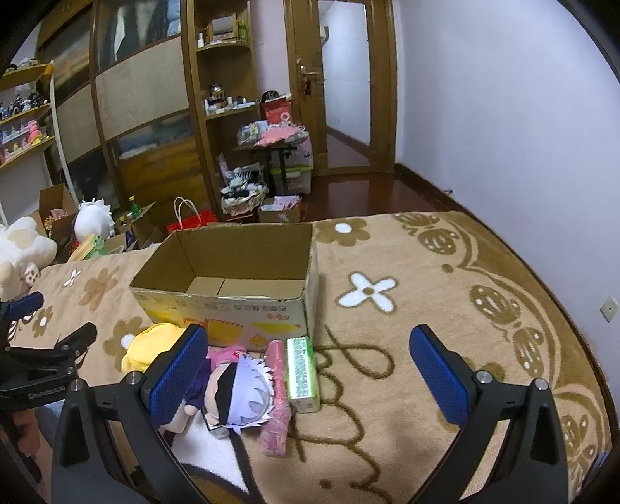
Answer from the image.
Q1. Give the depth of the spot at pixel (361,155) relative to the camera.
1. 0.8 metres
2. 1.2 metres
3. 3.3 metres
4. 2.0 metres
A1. 4

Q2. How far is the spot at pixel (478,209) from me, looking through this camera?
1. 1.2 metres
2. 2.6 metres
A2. 1

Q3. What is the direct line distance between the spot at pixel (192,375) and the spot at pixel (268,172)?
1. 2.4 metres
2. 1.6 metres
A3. 2

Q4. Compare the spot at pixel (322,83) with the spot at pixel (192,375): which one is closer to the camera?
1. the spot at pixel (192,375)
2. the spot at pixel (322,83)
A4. 1

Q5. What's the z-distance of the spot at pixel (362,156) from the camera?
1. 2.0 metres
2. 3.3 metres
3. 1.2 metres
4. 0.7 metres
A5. 1

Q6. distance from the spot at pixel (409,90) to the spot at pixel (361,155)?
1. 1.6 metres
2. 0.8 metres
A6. 2

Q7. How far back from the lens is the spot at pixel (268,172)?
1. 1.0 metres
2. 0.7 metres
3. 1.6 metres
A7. 3

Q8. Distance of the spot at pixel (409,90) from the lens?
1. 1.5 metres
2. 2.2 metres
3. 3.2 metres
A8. 1

